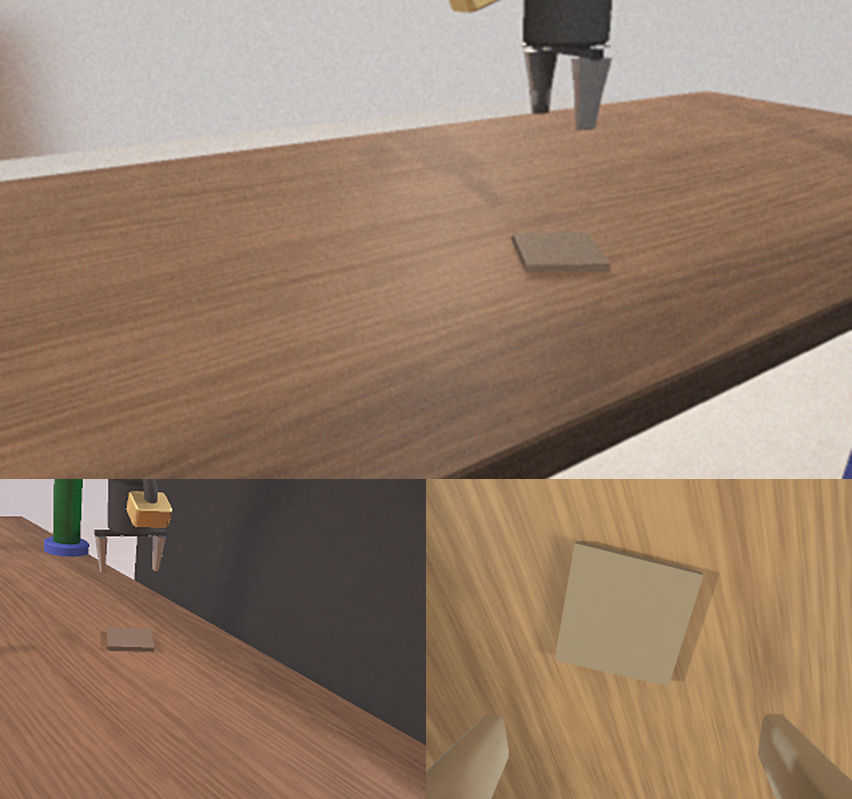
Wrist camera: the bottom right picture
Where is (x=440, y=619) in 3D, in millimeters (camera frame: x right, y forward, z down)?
(-102, 191, -10)

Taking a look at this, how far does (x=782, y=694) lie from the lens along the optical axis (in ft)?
0.663

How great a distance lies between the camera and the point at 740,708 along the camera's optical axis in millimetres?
206

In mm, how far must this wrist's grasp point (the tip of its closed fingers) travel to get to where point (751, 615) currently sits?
114

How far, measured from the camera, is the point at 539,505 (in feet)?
0.552

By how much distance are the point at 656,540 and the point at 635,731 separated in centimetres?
10.7

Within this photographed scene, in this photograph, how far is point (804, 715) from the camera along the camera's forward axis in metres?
0.207

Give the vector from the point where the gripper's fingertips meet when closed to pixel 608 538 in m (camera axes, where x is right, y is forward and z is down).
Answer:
(-0.013, 0.080, -0.071)

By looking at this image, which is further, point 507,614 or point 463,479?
point 507,614

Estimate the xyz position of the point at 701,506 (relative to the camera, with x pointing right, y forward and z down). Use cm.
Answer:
(2.8, 16.6, -5.9)

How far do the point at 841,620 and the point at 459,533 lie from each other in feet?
0.622

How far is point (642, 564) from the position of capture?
0.171 m

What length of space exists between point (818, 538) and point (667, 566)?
0.070 m

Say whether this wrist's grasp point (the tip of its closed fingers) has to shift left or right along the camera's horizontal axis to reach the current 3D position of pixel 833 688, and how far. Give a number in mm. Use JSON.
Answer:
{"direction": "right", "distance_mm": 106}

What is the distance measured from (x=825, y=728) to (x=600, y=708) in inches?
5.02

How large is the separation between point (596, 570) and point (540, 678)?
0.228 feet

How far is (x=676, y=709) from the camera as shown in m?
0.208

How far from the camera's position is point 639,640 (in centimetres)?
18.5

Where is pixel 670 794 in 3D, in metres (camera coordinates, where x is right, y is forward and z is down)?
(0.019, 0.231, 0.097)

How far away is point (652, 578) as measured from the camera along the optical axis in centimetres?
17.3

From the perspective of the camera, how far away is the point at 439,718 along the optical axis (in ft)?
0.702

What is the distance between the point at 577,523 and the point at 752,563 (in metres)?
0.084

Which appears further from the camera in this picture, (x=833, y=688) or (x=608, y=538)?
(x=833, y=688)
